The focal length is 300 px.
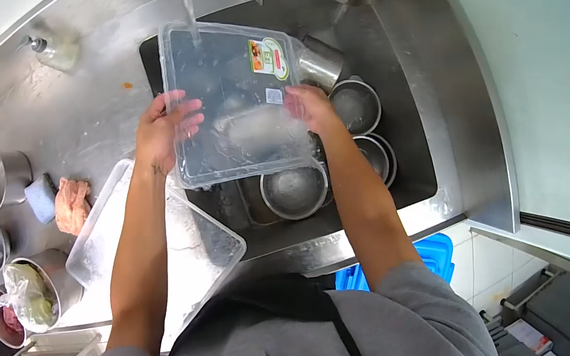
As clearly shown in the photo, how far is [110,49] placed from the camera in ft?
1.673

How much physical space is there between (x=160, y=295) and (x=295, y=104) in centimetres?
45.5

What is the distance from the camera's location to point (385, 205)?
0.410 m

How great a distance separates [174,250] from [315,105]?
393mm

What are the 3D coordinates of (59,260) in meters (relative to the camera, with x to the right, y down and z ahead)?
(-0.511, 0.183, 0.507)

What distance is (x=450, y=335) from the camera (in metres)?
0.192

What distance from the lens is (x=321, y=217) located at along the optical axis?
781 mm

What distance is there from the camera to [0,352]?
1.161 meters

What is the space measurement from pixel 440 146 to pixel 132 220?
61.0cm

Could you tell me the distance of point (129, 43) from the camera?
1.745ft

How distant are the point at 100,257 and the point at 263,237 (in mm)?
414

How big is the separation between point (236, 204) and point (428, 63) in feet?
2.020

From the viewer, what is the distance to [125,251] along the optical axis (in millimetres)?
351

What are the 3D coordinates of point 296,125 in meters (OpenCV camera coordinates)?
(0.026, -0.112, 0.620)

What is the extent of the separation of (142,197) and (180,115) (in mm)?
150

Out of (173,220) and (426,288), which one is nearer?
(426,288)

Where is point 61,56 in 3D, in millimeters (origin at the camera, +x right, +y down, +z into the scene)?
(-449, -280, 450)

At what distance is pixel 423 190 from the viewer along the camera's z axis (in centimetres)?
77.1

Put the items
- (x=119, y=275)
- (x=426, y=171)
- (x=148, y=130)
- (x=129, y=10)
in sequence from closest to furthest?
(x=119, y=275) → (x=148, y=130) → (x=129, y=10) → (x=426, y=171)

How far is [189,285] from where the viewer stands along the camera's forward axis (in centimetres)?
53.6

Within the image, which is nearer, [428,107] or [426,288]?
[426,288]

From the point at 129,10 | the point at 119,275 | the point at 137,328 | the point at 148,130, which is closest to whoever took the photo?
the point at 137,328
